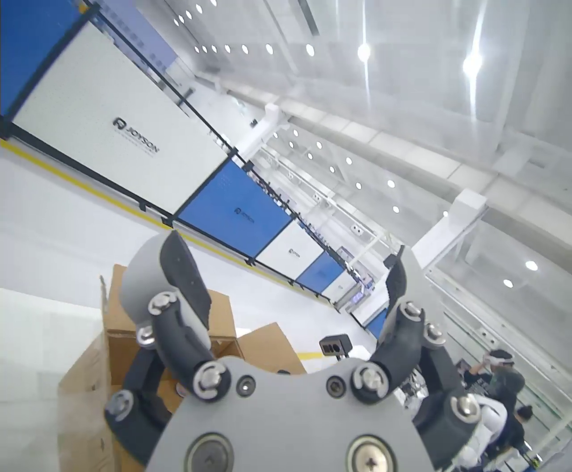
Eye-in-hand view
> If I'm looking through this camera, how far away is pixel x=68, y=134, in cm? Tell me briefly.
Pixel x=68, y=134 has a depth from the camera of 158.5cm.
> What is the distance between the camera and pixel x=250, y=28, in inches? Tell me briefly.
Pixel x=250, y=28 is at a depth of 224.4in.
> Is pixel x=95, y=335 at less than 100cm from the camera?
Yes
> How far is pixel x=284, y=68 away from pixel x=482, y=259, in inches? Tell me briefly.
Straight-line distance, pixel x=284, y=68 to pixel x=482, y=259: 317.8in.
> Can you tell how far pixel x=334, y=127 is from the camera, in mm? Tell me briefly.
Pixel x=334, y=127 sits 6364mm from the camera.
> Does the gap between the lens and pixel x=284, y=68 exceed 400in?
No
